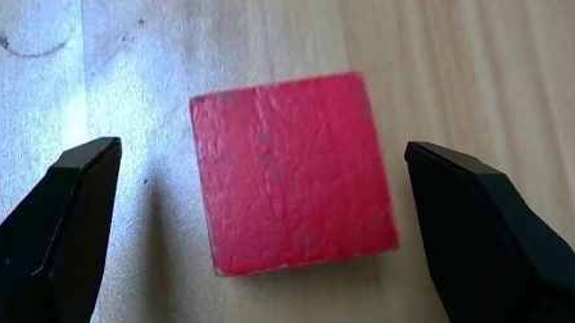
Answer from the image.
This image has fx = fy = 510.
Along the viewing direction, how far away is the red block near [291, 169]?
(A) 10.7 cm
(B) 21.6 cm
A

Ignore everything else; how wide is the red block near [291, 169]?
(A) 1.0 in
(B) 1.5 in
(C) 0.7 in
B

